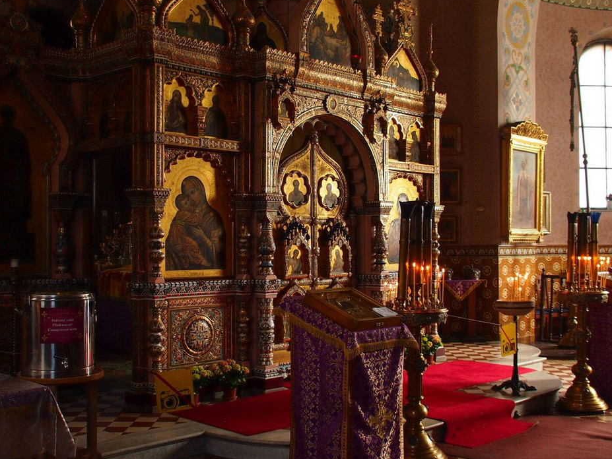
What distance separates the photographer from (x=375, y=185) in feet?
30.3

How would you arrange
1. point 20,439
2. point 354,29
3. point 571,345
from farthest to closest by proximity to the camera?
point 571,345, point 354,29, point 20,439

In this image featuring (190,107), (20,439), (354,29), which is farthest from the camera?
(354,29)

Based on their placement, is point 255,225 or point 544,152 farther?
point 544,152

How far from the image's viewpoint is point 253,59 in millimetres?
7791

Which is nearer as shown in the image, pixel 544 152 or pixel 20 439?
pixel 20 439

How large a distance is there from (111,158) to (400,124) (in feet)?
12.4

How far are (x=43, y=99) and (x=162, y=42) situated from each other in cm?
140

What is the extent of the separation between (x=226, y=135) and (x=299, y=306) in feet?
10.9

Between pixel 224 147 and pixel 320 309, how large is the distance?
10.6 feet

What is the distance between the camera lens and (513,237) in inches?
451

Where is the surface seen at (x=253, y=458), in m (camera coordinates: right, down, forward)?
(-0.40, 1.75, 5.67)

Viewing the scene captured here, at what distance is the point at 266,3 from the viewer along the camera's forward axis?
8.64 meters

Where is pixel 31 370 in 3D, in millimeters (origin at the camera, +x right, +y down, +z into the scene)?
(-1730, 890, 4647)

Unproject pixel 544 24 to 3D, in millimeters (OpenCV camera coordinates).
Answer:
(4394, -3782, 13316)

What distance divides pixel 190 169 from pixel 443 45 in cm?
598

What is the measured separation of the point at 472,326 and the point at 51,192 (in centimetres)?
694

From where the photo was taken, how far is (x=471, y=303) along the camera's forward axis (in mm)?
11590

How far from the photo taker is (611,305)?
25.4ft

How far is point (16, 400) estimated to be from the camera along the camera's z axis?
3.97 metres

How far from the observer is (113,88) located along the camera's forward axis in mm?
7428

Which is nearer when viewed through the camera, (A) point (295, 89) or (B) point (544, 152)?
(A) point (295, 89)

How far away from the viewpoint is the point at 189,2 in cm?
738
